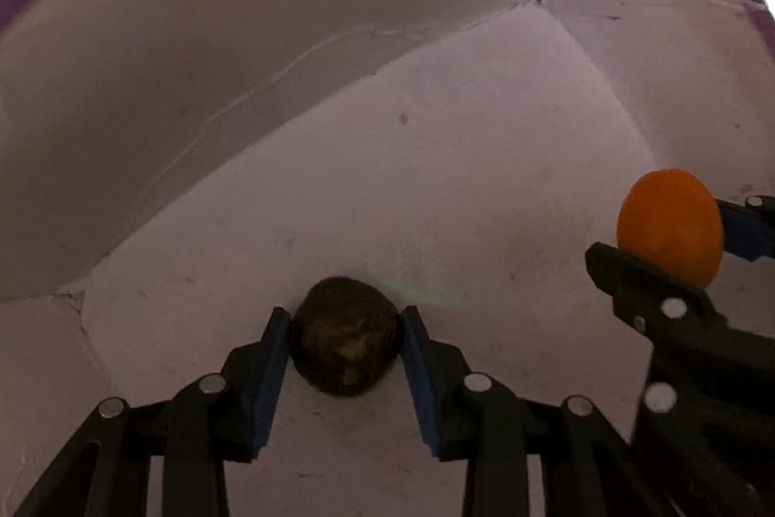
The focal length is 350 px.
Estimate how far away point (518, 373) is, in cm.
12.5
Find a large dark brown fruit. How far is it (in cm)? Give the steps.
Pixel: (346, 325)
Opposite edges: (312, 384), (375, 289)
Size in the image = √((375 − 312)² + (384 − 289)²) = 114 px
True size ≈ 3.7 cm
Depth = focal length × true size / size in the image = 350 × 3.7 / 114 = 11.4 cm
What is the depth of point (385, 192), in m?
0.131
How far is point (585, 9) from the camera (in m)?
0.119
